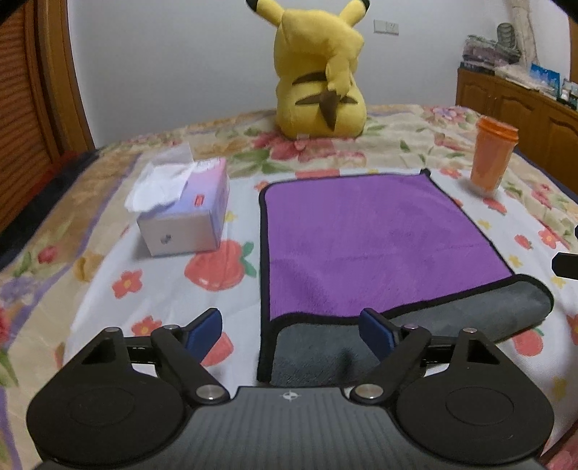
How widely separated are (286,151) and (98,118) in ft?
5.187

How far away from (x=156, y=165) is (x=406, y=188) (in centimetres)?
37.2

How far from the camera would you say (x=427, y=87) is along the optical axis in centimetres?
143.3

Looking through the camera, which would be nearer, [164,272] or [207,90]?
[164,272]

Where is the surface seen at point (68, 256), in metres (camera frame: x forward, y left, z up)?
(0.316, 0.357, -0.010)

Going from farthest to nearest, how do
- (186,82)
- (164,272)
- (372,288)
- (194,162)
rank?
(186,82) > (194,162) > (164,272) > (372,288)

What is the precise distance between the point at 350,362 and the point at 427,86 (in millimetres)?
1960

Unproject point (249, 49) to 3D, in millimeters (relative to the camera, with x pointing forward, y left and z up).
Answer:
(1200, 247, 1143)

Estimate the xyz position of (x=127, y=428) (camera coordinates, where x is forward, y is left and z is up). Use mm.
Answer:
(40, 35, -38)

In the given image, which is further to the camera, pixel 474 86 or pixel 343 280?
pixel 474 86

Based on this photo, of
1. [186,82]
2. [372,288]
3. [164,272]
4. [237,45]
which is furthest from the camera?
[186,82]

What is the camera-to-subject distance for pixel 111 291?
0.841 ft

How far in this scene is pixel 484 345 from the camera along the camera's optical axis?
74mm

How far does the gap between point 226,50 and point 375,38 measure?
0.904 m

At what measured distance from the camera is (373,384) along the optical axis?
6.3 cm

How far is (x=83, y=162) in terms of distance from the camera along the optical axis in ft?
1.879

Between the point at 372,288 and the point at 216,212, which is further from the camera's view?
the point at 216,212

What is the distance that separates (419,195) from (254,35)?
56.18 inches

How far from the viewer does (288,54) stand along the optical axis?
525mm

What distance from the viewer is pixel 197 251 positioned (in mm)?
301

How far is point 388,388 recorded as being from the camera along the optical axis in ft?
0.198

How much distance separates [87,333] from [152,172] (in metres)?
0.217

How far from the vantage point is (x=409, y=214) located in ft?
1.101
